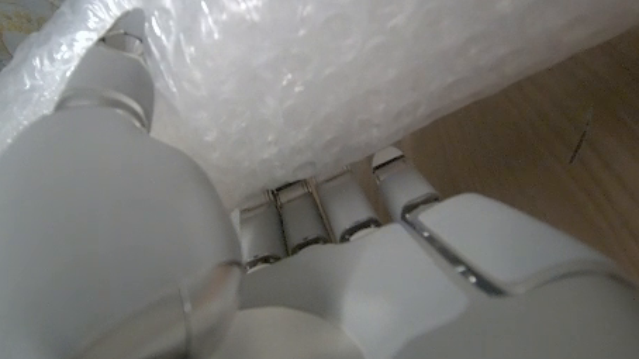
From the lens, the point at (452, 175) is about 0.282 metres away.
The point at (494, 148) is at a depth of 0.262 metres.
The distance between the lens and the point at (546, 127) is 0.238 metres.
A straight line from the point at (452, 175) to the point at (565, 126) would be 0.077 metres long.
